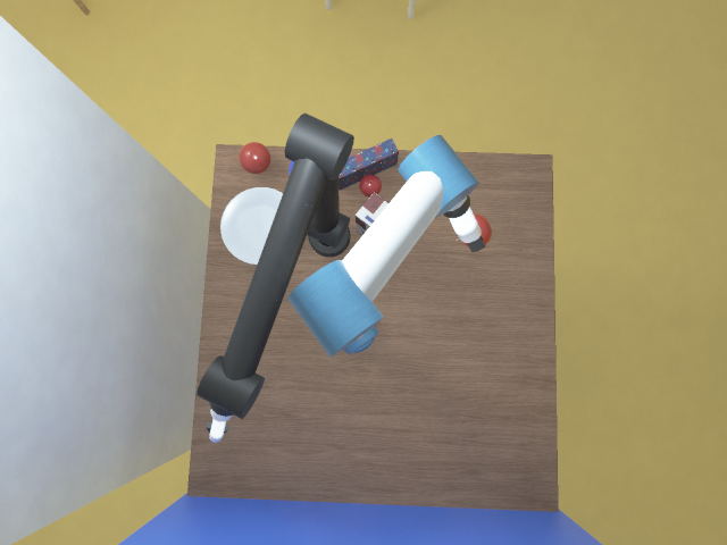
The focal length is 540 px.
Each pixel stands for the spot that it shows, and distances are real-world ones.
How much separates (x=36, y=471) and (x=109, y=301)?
44.1 cm

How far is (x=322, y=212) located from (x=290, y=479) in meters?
0.69

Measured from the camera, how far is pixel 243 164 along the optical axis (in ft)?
4.67

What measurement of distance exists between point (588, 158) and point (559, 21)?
2.191 feet

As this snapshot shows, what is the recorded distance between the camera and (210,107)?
2.44 meters

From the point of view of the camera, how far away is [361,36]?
2.49 m

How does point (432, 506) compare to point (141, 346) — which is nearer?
point (432, 506)

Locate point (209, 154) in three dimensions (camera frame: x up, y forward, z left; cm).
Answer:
(52.4, 240.8, 68.5)

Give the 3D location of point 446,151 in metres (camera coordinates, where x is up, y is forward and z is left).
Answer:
(0.187, 0.835, -0.129)

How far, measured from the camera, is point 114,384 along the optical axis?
144.3 cm

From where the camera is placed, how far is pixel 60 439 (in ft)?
3.94

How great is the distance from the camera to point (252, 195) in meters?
1.46

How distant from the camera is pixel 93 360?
4.369 ft

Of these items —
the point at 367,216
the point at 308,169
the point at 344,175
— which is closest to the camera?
the point at 308,169

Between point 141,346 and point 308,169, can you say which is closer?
point 308,169

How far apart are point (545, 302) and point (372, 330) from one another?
1.631ft

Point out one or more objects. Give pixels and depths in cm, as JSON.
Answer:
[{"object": "plate", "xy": [249, 221], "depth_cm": 145.9}, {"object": "box", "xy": [368, 162], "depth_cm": 138.6}]

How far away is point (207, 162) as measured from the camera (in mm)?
2403
